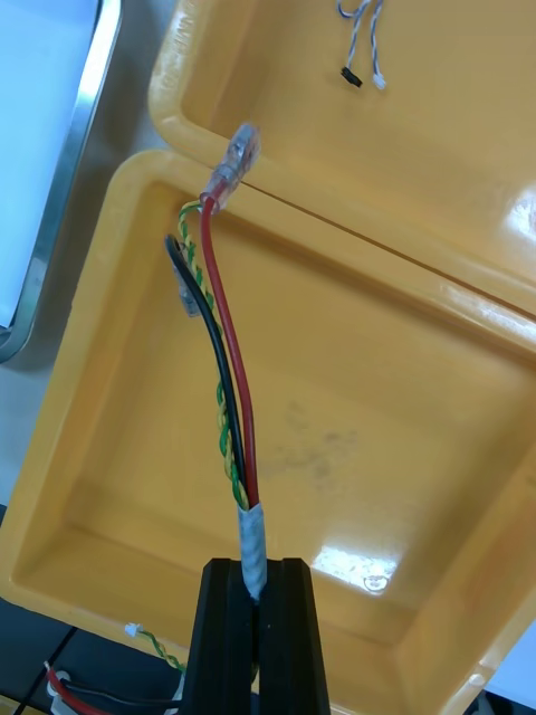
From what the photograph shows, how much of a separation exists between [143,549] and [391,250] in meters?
0.296

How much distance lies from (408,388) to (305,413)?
0.075 meters

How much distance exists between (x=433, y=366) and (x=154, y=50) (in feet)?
0.883

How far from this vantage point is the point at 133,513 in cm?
34.8

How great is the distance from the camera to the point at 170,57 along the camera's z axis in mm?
204

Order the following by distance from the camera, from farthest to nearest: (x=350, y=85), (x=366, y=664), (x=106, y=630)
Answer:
(x=366, y=664) → (x=106, y=630) → (x=350, y=85)

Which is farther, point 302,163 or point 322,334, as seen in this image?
point 322,334

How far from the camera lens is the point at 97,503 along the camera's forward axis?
34.6cm

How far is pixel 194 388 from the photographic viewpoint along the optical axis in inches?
12.49

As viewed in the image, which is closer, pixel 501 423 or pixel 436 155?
pixel 436 155

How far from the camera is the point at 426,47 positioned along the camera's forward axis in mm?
255

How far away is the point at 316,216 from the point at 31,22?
0.680 ft

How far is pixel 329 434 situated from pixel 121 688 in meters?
0.343

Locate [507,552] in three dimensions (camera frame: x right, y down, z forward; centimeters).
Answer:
(17.9, 14.1, 31.4)

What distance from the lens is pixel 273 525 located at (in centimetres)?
34.7

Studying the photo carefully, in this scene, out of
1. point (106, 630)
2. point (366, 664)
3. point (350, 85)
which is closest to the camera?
point (350, 85)

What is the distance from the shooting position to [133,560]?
1.150ft

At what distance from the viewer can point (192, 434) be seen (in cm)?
32.7

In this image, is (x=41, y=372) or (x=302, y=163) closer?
(x=302, y=163)

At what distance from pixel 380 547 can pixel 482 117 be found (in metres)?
0.312

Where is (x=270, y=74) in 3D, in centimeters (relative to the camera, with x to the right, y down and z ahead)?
(0.7, -16.9, 26.1)

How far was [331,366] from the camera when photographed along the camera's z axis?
31.0 centimetres

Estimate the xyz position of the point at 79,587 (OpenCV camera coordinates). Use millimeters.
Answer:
(-128, 165, 314)
